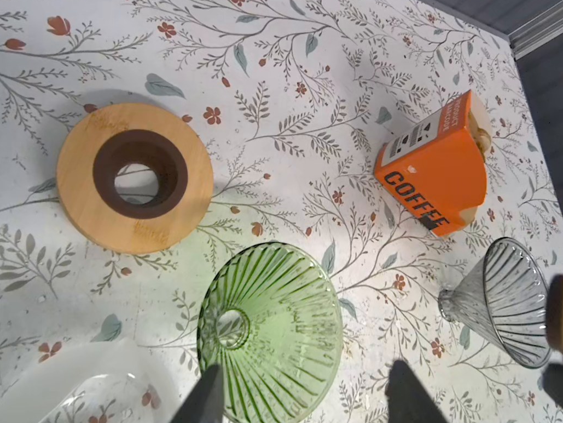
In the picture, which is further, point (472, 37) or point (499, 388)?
point (472, 37)

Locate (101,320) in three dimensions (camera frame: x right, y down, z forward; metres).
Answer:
(-0.115, 0.064, 0.254)

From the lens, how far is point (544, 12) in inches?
25.54

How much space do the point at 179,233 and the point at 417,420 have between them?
0.212 metres

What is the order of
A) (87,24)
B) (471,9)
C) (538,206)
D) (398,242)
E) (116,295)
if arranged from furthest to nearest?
(471,9) > (538,206) > (398,242) > (87,24) > (116,295)

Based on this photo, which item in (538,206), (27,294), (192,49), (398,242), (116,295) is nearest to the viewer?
(27,294)

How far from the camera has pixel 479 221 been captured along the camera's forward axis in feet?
1.568

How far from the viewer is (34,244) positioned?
0.244 m

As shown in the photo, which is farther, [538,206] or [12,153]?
[538,206]

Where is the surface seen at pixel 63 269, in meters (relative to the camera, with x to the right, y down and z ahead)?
(-0.138, 0.033, 0.249)

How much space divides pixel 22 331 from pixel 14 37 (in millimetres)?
185

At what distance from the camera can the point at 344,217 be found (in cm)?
37.0

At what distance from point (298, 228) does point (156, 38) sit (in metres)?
0.199

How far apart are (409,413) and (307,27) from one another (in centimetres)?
40.3

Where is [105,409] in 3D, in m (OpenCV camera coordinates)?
(-0.107, 0.111, 0.246)

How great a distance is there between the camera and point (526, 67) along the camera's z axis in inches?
28.03

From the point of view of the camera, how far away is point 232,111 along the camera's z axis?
1.094 ft

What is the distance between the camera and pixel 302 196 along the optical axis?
0.350 m

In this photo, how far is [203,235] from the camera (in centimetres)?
29.7

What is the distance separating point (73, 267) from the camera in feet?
0.826

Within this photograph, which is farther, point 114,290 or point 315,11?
point 315,11

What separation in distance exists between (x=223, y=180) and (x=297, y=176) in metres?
0.075

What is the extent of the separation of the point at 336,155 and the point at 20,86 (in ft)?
0.881
